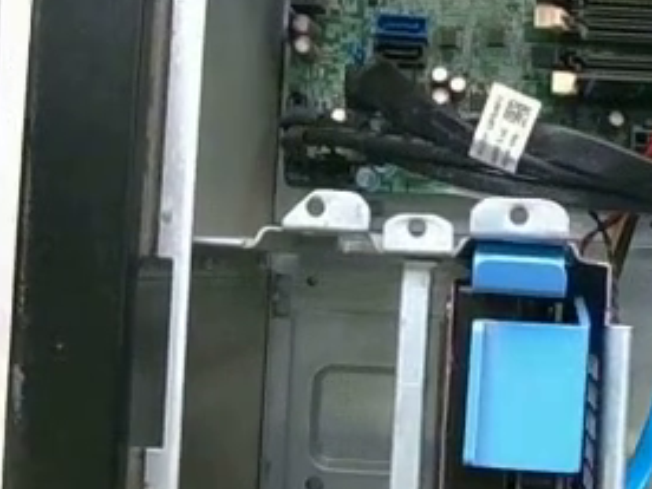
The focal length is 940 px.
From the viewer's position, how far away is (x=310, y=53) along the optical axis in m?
0.309

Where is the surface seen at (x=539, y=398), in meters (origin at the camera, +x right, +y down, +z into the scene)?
(0.038, 0.027, 0.162)

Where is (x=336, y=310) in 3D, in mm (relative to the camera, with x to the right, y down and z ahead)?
(5, 22, 324)

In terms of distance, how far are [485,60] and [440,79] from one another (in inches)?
0.76

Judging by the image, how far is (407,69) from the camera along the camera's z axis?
30.7 cm

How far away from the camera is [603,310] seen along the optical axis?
17.1cm

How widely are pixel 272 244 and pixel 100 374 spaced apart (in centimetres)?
3.9

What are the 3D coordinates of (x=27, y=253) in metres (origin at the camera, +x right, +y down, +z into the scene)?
(-0.048, 0.001, 0.161)

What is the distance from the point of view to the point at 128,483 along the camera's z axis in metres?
0.162

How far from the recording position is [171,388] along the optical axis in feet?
0.538

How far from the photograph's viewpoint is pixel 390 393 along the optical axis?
0.319 m

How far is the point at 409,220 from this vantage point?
0.166 m

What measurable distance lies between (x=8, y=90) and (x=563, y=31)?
197 mm

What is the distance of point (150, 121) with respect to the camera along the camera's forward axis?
0.533 feet

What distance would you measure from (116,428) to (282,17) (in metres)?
0.186

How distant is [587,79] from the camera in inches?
10.75

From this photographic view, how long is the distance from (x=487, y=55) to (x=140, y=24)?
6.61 inches
